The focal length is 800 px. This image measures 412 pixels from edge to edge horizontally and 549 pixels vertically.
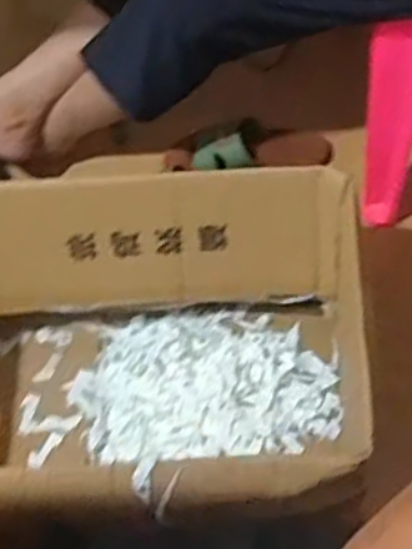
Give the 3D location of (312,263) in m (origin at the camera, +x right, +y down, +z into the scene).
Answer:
(0.119, -0.012, 0.889)

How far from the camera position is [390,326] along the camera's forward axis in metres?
0.969

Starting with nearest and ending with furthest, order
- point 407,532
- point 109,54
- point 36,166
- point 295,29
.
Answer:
point 407,532, point 295,29, point 109,54, point 36,166

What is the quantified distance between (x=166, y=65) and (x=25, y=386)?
15.99 inches

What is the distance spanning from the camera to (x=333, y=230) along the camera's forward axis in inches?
33.48

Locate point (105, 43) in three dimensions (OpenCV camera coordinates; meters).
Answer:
(-0.114, -0.264, 0.905)

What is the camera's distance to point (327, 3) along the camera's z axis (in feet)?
2.602

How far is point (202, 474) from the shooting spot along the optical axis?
72.9 cm

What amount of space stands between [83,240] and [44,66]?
0.250 metres

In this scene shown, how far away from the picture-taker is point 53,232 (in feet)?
2.946

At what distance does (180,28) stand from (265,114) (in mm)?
316

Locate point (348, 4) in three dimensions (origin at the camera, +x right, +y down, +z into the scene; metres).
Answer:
(0.146, -0.276, 0.791)

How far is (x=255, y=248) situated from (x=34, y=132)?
34.1cm

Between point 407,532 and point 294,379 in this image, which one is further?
point 294,379

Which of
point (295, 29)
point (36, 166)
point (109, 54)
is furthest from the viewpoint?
point (36, 166)

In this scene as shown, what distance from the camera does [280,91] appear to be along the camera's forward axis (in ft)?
3.724

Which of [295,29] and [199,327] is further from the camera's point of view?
[199,327]

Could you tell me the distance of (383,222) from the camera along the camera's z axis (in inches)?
41.81

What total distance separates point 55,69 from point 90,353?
13.93 inches

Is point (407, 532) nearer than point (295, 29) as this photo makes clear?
Yes

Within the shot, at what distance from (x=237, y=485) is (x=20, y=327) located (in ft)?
1.258

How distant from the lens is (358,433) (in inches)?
28.20

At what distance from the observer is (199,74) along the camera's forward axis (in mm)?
909
